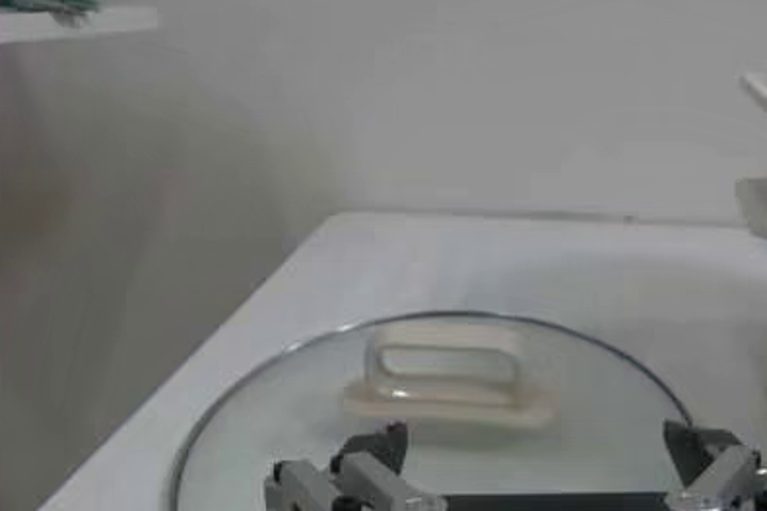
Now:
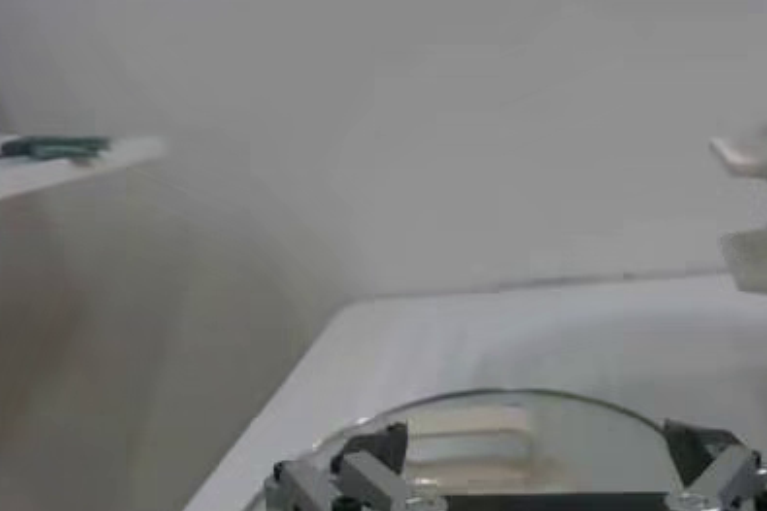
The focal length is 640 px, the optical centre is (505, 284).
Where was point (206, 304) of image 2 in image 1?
[194, 196]
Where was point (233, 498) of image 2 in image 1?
[204, 390]
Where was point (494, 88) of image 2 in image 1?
[515, 1]
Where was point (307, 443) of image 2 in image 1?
[283, 346]
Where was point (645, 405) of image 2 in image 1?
[638, 347]
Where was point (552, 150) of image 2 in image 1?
[568, 76]
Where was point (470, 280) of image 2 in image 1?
[468, 203]
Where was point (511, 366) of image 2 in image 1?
[500, 292]
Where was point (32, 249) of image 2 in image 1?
[14, 117]
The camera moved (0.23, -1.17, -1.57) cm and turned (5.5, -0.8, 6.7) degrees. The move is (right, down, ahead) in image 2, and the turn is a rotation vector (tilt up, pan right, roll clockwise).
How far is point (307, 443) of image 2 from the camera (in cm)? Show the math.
Match in image 1: (283, 346)
Lens distortion: small
Corrected for the turn = (283, 346) rotated by (-5.5, 0.8, -6.7) degrees = (302, 434)
Parallax in y = 434 - 443 = -9 px, too small to triangulate
Depth by eye ≈ 46.5 cm
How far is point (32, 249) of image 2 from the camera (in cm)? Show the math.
Match in image 1: (14, 117)
Lens distortion: small
Corrected for the turn = (14, 117) rotated by (-5.5, 0.8, -6.7) degrees = (23, 238)
Parallax in y = 238 - 249 = -11 px
Pixels from centre = 238 - 284 = -46 px
Depth = (focal length · move down - pixels from centre · move ahead) / parallax = (640 · (-1.17) - (-46) · (-1.57)) / (-11) = (-748.8 - 72.22) / (-11) = -821.02 / (-11) = 74.6 cm
